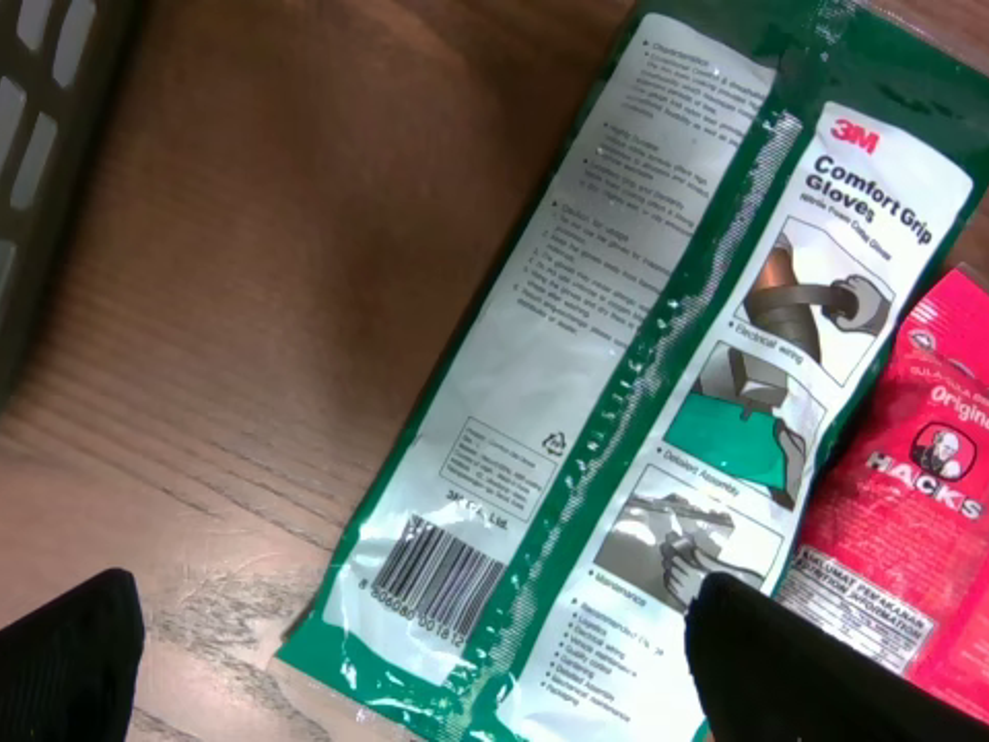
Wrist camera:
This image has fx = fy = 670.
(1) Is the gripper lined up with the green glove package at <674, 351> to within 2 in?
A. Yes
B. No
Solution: B
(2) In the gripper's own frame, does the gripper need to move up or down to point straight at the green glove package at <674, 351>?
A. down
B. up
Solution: A
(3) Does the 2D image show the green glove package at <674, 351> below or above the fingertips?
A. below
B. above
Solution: B
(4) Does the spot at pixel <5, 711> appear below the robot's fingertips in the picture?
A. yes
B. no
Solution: A
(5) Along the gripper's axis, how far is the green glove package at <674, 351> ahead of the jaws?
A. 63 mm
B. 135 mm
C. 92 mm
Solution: B
